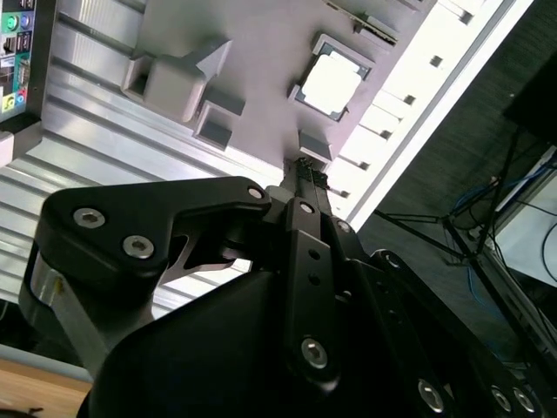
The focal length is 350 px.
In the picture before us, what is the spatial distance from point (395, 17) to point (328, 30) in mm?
57

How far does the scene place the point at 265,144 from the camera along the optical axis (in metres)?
0.357

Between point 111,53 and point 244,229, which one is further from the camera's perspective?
point 111,53

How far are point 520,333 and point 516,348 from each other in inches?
48.65

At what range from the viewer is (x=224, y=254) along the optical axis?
0.110 metres

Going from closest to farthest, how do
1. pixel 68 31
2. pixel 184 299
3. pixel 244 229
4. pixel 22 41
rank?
pixel 244 229 → pixel 22 41 → pixel 68 31 → pixel 184 299

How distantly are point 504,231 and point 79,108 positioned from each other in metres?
1.388

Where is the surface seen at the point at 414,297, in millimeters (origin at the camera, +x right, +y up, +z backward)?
(42, -27, -105)

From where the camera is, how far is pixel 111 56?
1.053 feet

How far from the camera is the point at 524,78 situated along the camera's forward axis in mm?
1095

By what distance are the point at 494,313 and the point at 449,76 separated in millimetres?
1728

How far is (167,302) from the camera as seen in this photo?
493mm

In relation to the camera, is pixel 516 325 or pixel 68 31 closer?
pixel 68 31

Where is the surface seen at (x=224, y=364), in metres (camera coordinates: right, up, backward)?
(-0.009, -0.028, -0.061)

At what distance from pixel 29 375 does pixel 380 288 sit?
1045 millimetres

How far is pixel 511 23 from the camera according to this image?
11.70 inches

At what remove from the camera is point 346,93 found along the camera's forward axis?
0.311m

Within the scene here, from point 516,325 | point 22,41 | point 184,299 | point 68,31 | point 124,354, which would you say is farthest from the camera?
point 516,325

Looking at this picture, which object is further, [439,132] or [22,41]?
[439,132]

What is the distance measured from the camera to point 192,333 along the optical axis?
0.063 metres

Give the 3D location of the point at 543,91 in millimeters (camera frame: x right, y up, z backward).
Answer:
(844, 366, -1081)

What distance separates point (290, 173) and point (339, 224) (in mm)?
44

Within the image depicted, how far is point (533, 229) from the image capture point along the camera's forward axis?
1.249 meters
